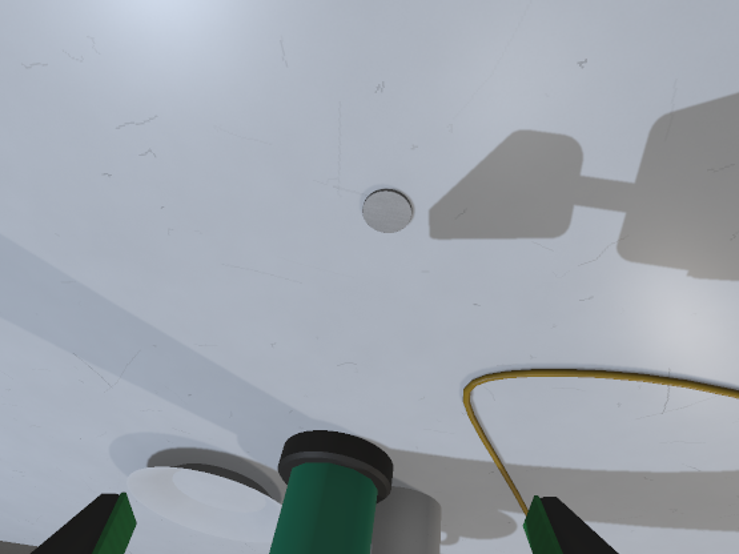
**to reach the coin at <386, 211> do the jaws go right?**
Yes.

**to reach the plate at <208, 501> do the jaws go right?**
No.

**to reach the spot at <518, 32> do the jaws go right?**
Yes.

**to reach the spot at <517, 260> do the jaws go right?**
Yes.

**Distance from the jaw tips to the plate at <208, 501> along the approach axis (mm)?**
222 mm.

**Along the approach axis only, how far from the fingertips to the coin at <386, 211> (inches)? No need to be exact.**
4 in.

